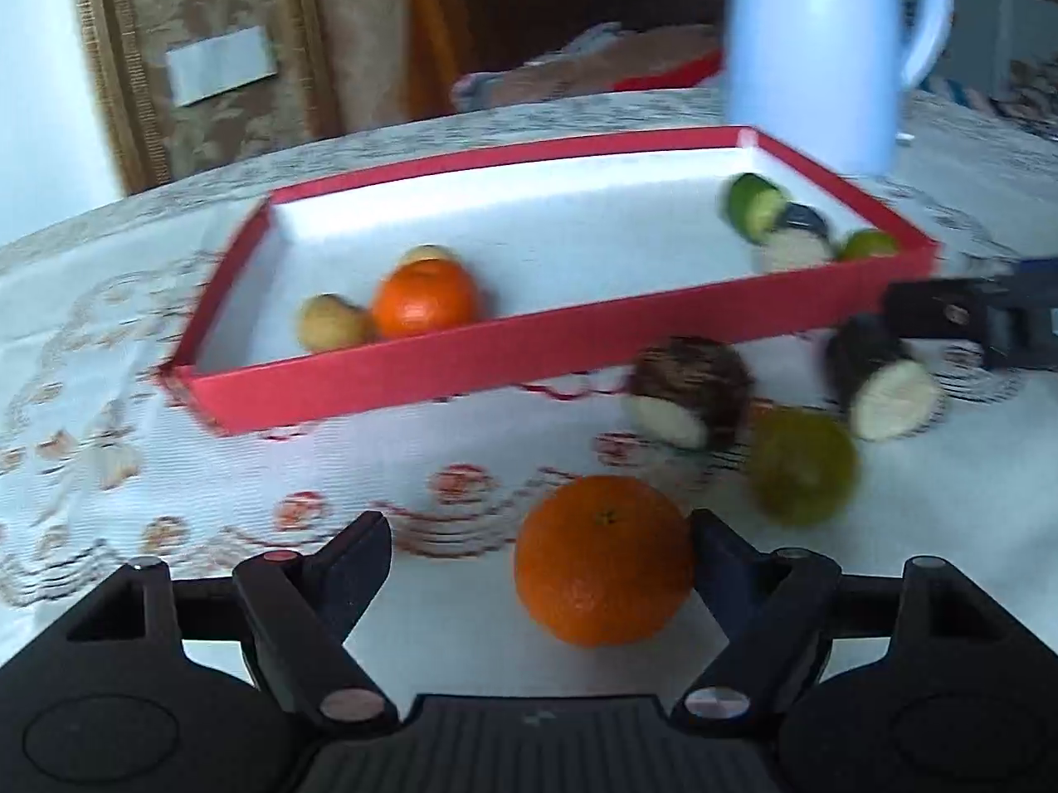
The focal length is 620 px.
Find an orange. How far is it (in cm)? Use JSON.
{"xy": [605, 557], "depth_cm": 12.1}
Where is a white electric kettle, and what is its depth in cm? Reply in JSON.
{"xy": [816, 70], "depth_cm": 37.4}
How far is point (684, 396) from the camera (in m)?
0.186
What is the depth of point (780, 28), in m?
0.371
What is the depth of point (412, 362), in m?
0.209
